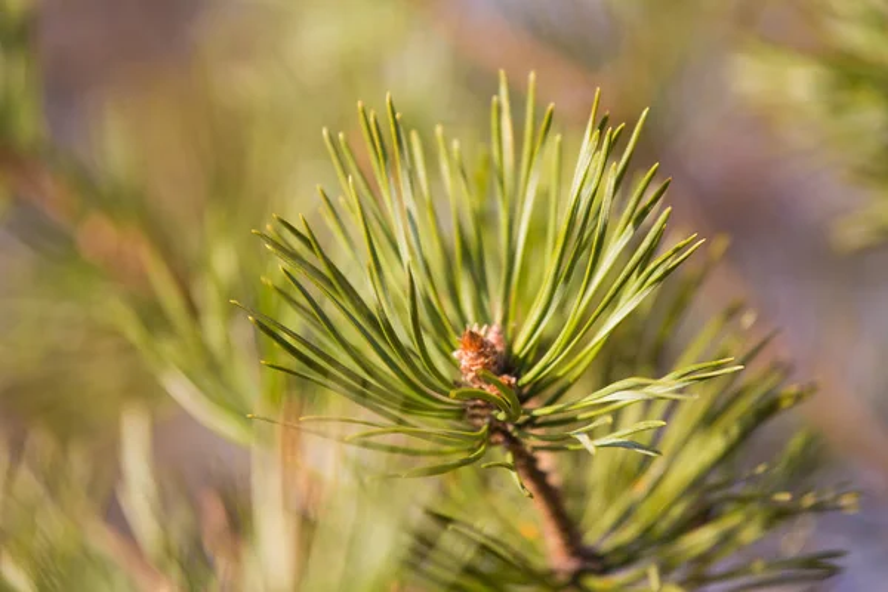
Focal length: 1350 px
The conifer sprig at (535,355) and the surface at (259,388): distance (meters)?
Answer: around 0.072 meters
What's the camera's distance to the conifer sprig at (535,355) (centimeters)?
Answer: around 23.1 centimeters
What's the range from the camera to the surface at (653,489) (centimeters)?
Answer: around 25.2 centimeters
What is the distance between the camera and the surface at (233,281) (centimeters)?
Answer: around 29.8 centimeters
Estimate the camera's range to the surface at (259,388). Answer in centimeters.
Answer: around 27.9 centimeters
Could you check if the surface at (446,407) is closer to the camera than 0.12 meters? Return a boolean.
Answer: false
